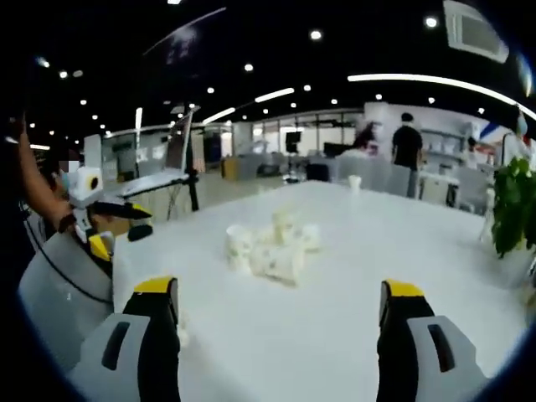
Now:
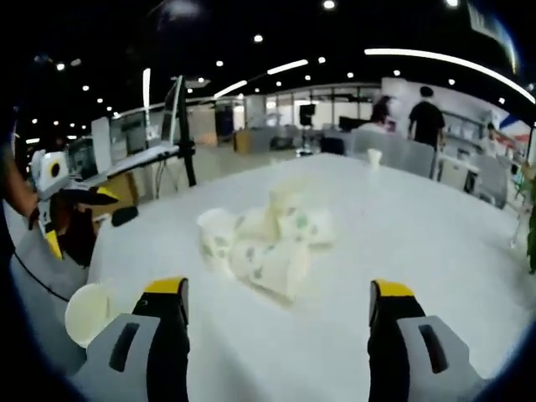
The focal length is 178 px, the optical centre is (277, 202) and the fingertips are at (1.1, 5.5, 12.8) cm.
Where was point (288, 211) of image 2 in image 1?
[287, 227]
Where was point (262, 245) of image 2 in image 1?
[274, 248]
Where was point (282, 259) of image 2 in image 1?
[288, 256]
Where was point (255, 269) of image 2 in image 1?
[271, 262]
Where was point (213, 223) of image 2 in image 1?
[238, 233]
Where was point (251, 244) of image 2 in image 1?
[266, 247]
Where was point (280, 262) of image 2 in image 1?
[287, 258]
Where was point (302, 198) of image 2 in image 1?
[297, 217]
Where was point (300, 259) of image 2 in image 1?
[299, 257]
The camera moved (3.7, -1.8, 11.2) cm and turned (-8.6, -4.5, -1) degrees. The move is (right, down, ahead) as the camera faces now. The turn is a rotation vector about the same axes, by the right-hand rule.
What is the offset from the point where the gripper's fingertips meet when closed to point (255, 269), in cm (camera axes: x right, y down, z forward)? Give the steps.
Match in image 1: (271, 262)
Lens distortion: small
Without the rotation = (271, 262) rotated by (8.6, 4.5, 1) degrees = (284, 233)
Parallax in y = 233 - 269 = -36 px
Pixels from centre = 233 - 202 = 31 px
Depth = (focal length · move down - pixels from centre · move ahead) / parallax = (178 · (-1.8) - 31 · 11.2) / (-36) = (-320.4 - 347.2) / (-36) = -667.6 / (-36) = 18.5 cm
Right of the camera ≈ -2.4 cm
Down from the camera ≈ 7.3 cm
From the fingertips = (right, down, depth) - fingertips = (-2.4, 7.3, 18.5) - (1.1, 5.5, 12.8) = (-3.5, 1.8, 5.7) cm
Would the fingertips close on that exact spot? no
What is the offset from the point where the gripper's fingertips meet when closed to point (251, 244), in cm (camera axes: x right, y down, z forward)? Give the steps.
Match in image 1: (266, 247)
Lens distortion: small
Without the rotation = (266, 247) rotated by (8.6, 4.5, 1) degrees = (280, 219)
Parallax in x = 280 - 251 = 29 px
Pixels from centre = 280 - 277 = 3 px
Depth = (focal length · move right - pixels from centre · move ahead) / parallax = (178 · 3.7 - 3 · 11.2) / 29 = (658.6 - 33.6) / 29 = 625 / 29 = 21.6 cm
Right of the camera = (x - centre x) · depth / focal length = (251 - 277) · 21.6 / 178 = -3.2 cm
Down from the camera = (y - centre y) · depth / focal length = (244 - 202) · 21.6 / 178 = 5.1 cm
From the fingertips = (right, down, depth) - fingertips = (-3.2, 5.1, 21.6) - (1.1, 5.5, 12.8) = (-4.3, -0.4, 8.8) cm
Would the fingertips close on that exact spot? no
